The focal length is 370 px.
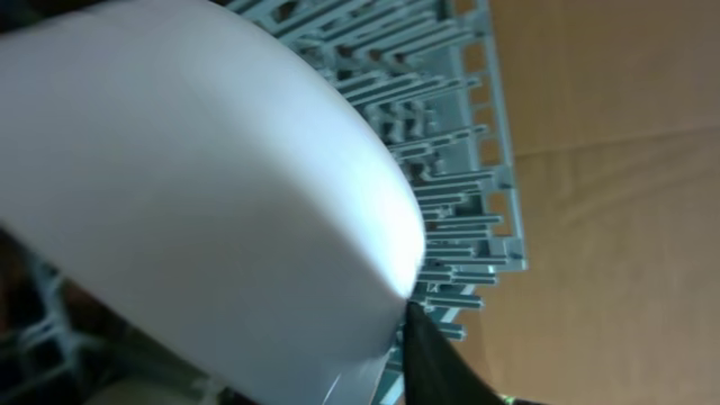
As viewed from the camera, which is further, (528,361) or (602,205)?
(528,361)

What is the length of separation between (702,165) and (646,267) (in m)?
0.140

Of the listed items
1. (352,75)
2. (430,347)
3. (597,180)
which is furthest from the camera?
(597,180)

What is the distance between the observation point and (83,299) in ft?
0.551

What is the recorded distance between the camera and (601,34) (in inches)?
17.32

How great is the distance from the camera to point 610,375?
0.532m

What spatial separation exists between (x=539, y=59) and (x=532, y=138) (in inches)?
4.16

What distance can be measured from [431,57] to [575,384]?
21.21 inches

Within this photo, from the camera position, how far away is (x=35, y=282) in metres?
0.156

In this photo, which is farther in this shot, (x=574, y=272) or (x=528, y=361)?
(x=528, y=361)

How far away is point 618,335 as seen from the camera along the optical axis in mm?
513

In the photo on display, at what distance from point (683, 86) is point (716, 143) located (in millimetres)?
74

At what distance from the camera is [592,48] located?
0.448 meters

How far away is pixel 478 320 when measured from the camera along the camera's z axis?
62.0 centimetres

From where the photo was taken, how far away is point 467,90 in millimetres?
461

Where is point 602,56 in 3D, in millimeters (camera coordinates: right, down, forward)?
(302, -177, 445)

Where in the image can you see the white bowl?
(203, 192)

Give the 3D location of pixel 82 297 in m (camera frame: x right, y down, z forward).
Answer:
(-0.127, 0.045, 0.168)
